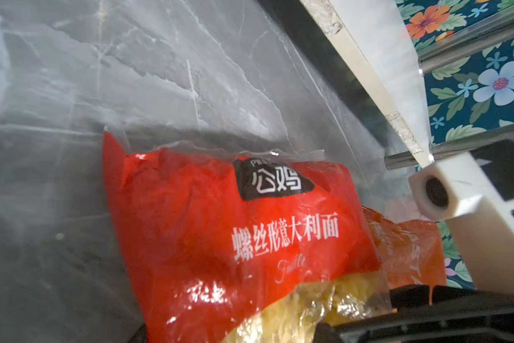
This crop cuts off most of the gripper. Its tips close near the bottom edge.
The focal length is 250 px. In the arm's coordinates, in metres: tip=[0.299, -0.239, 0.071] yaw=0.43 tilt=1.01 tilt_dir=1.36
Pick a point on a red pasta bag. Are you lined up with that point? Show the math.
Red pasta bag: pixel (229, 231)
Going straight down, the gripper lands at: (230, 332)
Offset right in the image: about -0.002 m
Offset up in the image: about 0.037 m
Image right, in the arm's axes = (cos(yaw), sin(yaw)) = (cos(0.43), sin(0.43)) = (0.909, 0.417)
Image up, in the arm's axes = (-sin(yaw), cos(yaw)) = (-0.417, 0.909)
Move = offset right * image right + offset up * image up = -0.002 * (0.909, 0.417) + 0.037 * (-0.417, 0.909) = (-0.017, 0.033) m
Target = tip + move = (0.299, -0.239) + (-0.017, 0.033) = (0.282, -0.206) m
Distance to move = sqrt((-0.017)^2 + 0.033^2) = 0.037 m
Lined up (within 0.02 m)? 0.037 >= 0.02, so no
